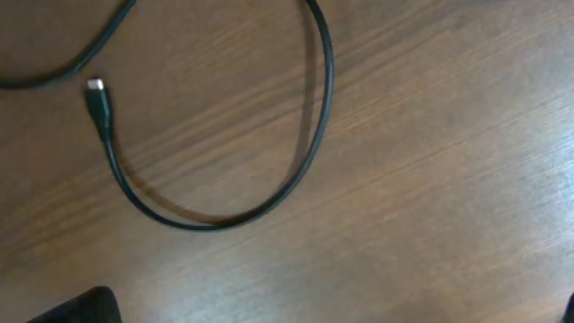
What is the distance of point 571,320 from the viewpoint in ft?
0.283

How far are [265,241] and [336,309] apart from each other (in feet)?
0.278

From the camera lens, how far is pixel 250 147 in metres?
0.337

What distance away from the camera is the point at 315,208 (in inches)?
13.62

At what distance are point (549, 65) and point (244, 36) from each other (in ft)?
0.672

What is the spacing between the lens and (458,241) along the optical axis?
33.5 centimetres

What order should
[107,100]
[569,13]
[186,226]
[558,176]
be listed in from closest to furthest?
[569,13] → [558,176] → [107,100] → [186,226]

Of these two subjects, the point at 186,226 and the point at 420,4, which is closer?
the point at 420,4

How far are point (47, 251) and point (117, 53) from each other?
18.8cm

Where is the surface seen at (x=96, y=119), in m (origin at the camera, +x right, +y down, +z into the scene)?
(-0.138, -0.031, 0.346)

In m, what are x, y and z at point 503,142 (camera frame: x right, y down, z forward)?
(0.153, -0.014, 0.302)

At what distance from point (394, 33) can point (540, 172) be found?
145 mm

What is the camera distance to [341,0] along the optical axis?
0.289m

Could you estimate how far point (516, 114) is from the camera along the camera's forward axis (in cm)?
29.4

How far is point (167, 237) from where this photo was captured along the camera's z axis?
0.379 meters

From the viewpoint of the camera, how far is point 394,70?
0.978 ft

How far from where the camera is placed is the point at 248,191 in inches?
13.81

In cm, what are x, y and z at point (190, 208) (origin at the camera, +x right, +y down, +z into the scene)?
(-7.4, 3.7, 36.5)

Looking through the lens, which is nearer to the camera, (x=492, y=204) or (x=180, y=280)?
(x=492, y=204)

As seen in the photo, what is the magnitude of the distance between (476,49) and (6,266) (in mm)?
423

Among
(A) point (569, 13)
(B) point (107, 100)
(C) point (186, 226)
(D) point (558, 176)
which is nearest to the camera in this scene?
(A) point (569, 13)

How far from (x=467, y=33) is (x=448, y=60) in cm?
2.1

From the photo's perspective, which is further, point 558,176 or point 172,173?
point 172,173
